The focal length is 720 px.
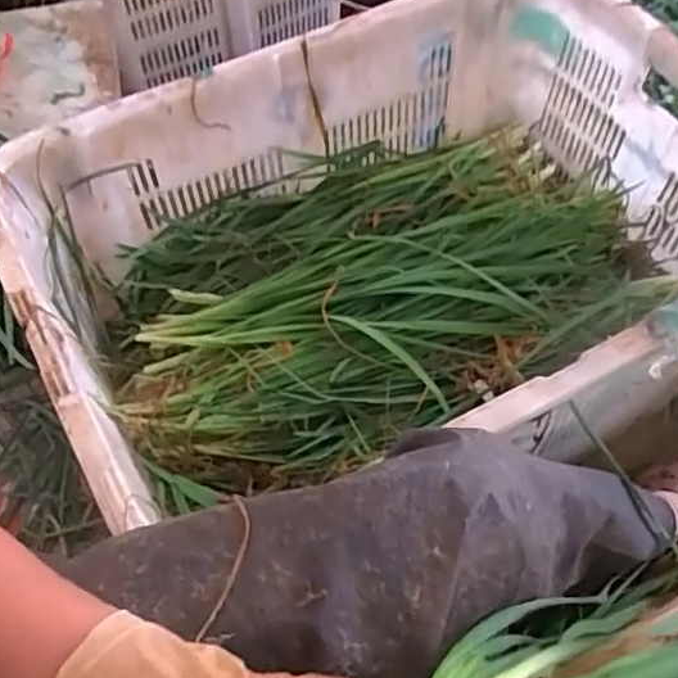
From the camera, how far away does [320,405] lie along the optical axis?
2.192ft

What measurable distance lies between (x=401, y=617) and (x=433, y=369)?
0.374 metres

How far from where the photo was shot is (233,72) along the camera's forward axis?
744 millimetres

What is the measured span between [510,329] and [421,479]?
1.150 feet

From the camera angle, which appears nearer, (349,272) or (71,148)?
(71,148)

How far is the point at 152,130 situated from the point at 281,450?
1.092 ft

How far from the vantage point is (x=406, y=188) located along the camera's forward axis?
0.878 m

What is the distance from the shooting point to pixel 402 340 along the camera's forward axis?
2.317 ft

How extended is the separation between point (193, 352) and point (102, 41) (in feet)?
1.367

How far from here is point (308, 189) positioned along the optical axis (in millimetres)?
875

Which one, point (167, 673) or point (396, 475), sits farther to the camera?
point (396, 475)

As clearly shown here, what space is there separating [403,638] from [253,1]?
1050 mm

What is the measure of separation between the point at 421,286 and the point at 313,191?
22.4 centimetres

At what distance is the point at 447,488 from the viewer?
1.230ft

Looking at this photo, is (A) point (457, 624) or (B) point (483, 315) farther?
(B) point (483, 315)

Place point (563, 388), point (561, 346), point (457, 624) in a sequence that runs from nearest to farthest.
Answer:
1. point (457, 624)
2. point (563, 388)
3. point (561, 346)

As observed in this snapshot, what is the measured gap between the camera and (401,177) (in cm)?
88.0

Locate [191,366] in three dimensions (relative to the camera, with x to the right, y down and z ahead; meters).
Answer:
(-0.148, 0.030, 0.731)

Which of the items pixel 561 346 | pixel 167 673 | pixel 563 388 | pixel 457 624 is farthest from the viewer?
pixel 561 346

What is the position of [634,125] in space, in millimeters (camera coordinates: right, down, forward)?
(328, -232, 825)

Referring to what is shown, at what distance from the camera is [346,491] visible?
0.385m

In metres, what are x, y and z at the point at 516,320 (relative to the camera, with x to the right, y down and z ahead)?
(0.177, -0.016, 0.722)

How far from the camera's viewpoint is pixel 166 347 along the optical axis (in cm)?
77.1
